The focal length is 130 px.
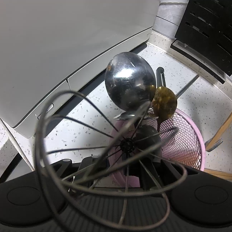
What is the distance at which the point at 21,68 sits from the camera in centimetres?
9.7

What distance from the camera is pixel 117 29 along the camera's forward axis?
187 mm

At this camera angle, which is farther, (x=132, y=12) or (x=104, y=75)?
(x=104, y=75)

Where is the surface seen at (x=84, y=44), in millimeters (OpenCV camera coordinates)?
(-40, -93, 154)

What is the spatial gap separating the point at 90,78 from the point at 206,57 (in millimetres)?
257

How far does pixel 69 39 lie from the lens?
0.414 feet

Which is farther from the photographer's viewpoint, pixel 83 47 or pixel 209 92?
pixel 209 92

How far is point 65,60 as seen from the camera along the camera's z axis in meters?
0.144

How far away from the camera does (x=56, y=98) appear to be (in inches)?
6.33

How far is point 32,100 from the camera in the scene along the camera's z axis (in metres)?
0.135

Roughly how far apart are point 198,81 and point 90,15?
297mm

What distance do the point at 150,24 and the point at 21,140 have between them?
1.216 ft

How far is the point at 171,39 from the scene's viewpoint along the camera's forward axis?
11.72 inches

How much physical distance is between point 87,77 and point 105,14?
106 mm

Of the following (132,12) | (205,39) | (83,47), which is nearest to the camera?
(83,47)

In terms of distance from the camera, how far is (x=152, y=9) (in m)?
0.224

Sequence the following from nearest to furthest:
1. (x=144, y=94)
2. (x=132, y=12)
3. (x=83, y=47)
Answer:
(x=144, y=94)
(x=83, y=47)
(x=132, y=12)

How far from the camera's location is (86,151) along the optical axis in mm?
190

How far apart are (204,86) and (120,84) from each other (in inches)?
11.78

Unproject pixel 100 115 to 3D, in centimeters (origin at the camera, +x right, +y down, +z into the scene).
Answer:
(-2.5, -0.1, 21.9)

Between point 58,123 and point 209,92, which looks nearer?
point 58,123

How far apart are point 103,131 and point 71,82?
8.9 cm

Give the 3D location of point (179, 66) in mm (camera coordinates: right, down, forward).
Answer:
(168, -133, 310)
